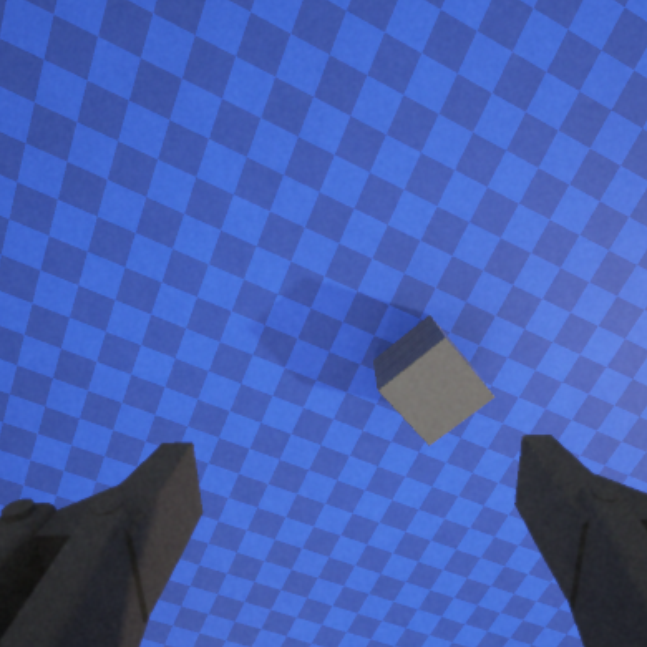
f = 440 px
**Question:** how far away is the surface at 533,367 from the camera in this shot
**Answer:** 9.2 in or so.

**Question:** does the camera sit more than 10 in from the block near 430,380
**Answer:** no

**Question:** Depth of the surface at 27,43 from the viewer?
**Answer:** Estimated at 8.2 in.

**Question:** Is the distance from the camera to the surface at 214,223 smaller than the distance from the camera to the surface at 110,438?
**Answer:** yes

